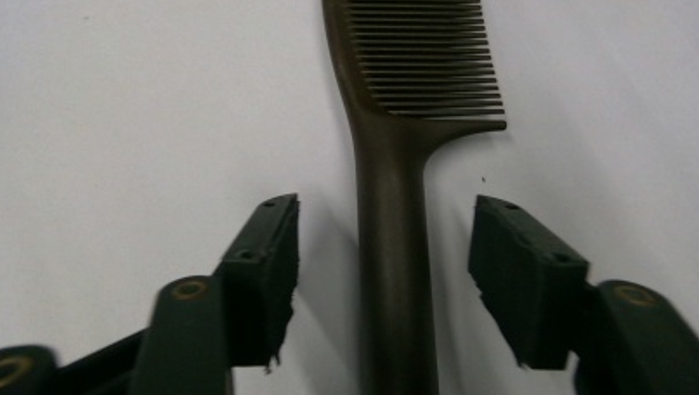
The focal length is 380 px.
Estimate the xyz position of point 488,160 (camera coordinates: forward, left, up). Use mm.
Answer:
(116, -43, 12)

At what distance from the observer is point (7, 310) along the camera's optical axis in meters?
0.114

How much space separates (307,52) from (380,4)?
2.9cm

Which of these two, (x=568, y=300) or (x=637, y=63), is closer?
(x=568, y=300)

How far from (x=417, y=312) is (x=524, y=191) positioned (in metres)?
0.050

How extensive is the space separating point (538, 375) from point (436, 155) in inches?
2.64

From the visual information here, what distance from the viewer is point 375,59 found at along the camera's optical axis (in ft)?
0.388

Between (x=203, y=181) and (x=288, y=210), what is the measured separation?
4.6 centimetres

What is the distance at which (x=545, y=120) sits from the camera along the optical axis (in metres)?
0.117

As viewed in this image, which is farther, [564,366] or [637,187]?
[637,187]

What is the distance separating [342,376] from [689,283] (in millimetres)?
101

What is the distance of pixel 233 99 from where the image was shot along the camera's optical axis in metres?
0.123

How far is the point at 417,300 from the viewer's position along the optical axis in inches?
3.97

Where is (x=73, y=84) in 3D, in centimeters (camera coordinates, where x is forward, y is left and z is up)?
(12.6, 9.4, 3.9)

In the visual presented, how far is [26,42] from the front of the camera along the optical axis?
5.11 inches

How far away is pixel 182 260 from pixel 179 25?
0.080m

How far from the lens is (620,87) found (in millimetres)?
118

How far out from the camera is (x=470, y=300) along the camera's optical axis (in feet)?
0.356

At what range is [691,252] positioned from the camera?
108 millimetres

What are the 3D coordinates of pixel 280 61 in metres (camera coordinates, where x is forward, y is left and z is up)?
(0.124, 0.023, 0.045)

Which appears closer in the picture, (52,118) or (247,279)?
(247,279)
